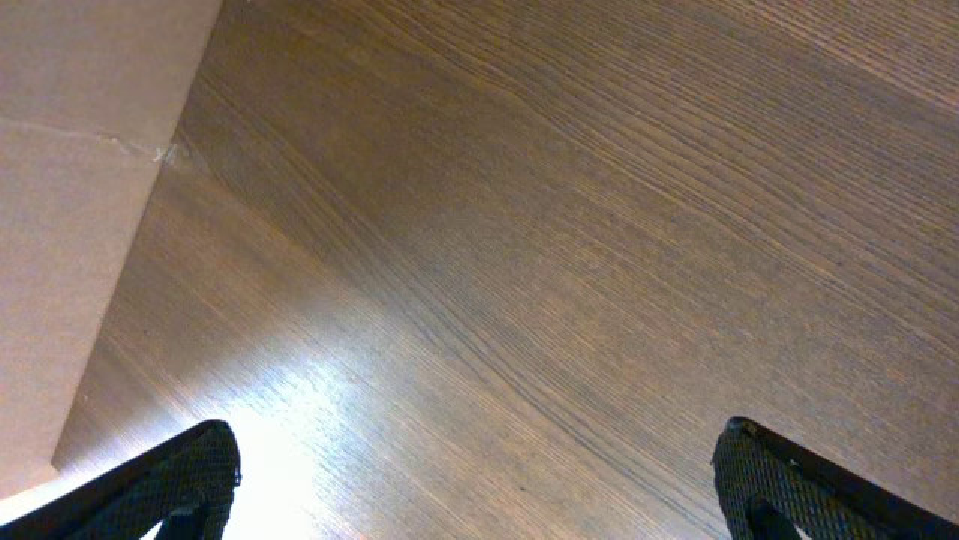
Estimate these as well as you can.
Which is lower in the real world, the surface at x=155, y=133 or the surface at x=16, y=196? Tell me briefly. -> It's the surface at x=155, y=133.
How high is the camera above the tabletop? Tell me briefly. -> It's 0.320 m up.
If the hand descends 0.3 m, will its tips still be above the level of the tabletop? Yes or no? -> No
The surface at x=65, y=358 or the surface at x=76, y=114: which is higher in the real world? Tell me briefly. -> It's the surface at x=76, y=114.
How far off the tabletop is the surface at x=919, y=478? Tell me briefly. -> It's 0.000 m up.
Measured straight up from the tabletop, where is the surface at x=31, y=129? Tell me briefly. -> It's 0.102 m up.
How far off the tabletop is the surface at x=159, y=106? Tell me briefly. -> Its height is 0.021 m.
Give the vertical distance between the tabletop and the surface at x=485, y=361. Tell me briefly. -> Its height is 0.000 m.
